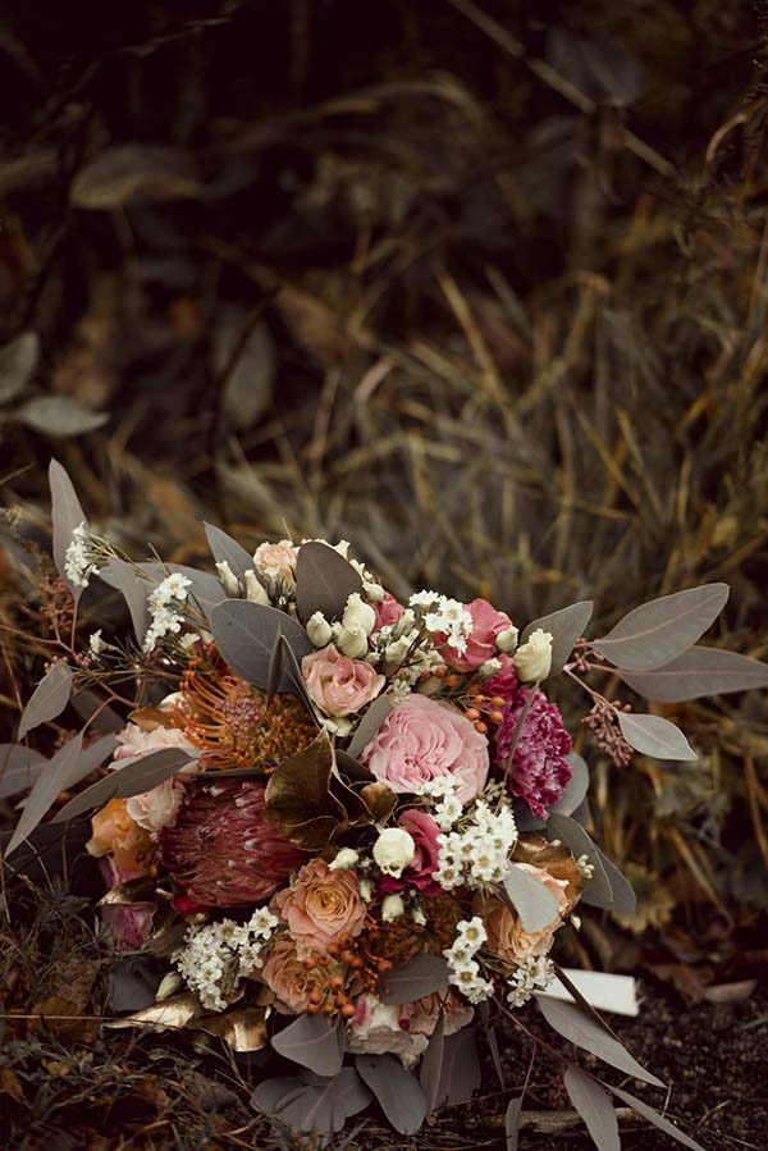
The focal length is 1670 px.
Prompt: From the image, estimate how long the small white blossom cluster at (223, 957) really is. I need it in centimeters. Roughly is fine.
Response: 6 centimeters

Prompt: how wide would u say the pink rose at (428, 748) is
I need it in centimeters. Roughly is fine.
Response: 7 centimeters

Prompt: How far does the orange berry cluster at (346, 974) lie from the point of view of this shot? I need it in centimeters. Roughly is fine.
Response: 93 centimeters

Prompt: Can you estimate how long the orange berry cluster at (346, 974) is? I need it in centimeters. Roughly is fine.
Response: 6 centimeters

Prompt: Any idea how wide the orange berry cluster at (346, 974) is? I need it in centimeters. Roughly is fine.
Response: 4 centimeters

